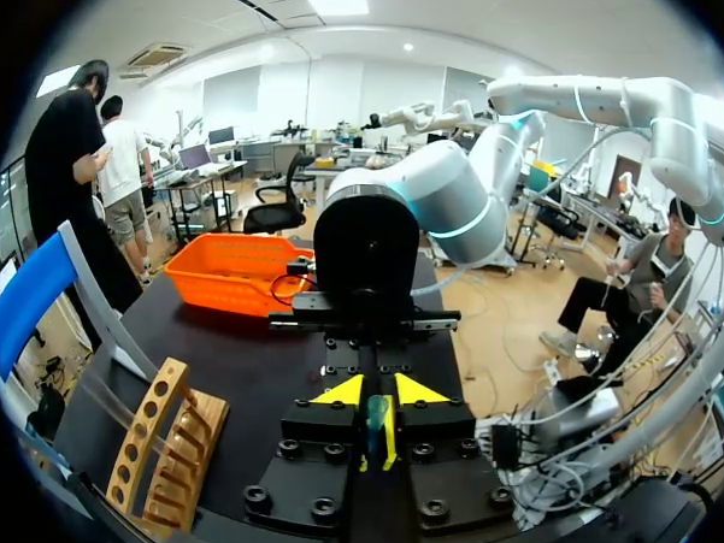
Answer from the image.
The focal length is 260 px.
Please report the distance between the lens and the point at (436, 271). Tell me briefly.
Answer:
2.00 m or so.
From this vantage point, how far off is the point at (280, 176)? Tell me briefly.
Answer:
Depth: 3.67 m.
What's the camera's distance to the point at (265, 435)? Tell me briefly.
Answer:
Depth: 0.25 m.
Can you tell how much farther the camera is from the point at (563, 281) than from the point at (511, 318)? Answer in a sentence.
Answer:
The point at (563, 281) sits 0.46 m further back.
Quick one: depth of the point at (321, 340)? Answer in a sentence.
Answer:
It's about 0.40 m away.
